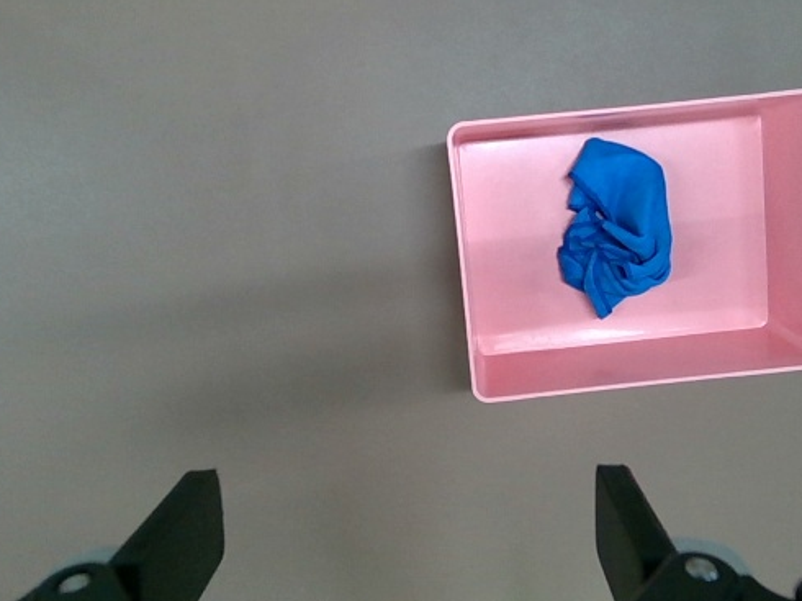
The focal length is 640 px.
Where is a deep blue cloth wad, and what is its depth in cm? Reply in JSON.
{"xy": [616, 253], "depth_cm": 58.9}
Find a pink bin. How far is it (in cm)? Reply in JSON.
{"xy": [747, 303], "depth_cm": 64.1}
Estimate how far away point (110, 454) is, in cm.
66.1
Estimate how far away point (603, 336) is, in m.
0.643
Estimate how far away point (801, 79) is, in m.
0.611
